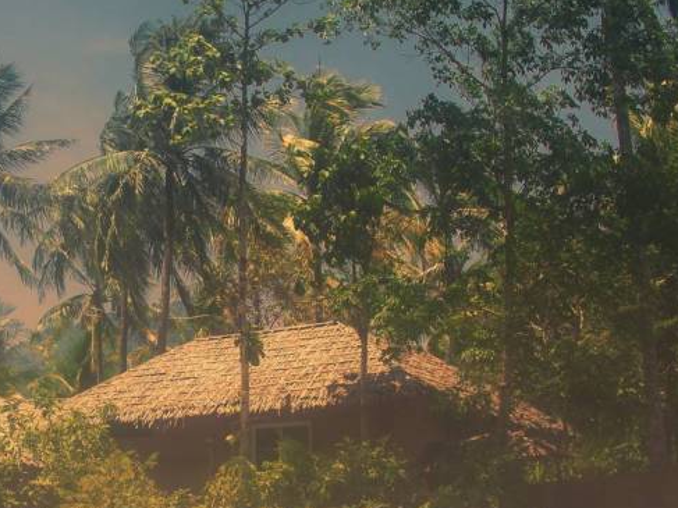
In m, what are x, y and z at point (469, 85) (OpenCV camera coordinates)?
(1.80, -2.36, 20.46)

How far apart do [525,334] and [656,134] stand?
326cm

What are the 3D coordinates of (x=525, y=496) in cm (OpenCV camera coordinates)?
(248, 328, 1926)

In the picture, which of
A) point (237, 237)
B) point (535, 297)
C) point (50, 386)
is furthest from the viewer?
point (50, 386)

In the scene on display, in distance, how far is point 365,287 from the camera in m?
19.7

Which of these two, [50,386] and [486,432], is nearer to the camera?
[486,432]

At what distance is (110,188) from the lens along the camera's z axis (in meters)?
27.8

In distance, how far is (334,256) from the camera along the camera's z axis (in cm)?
2055

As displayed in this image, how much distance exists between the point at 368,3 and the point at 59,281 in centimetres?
1815

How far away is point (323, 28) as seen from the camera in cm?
2197

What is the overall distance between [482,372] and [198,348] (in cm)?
760

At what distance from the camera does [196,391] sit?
24264mm

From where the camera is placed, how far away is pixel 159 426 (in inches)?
932

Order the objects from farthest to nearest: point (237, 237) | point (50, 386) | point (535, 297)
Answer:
point (50, 386) > point (237, 237) > point (535, 297)

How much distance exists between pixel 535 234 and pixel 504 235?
66 centimetres

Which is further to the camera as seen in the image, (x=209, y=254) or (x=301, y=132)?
(x=301, y=132)

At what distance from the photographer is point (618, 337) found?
20109 mm

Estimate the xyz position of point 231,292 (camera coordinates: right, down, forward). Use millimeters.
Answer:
(-2008, 728, 26206)

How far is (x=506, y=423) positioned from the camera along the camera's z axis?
19.8 metres

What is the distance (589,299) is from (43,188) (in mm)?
15572

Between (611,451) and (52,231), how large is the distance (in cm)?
1731

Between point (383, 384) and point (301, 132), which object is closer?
point (383, 384)

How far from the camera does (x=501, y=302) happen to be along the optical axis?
19875mm
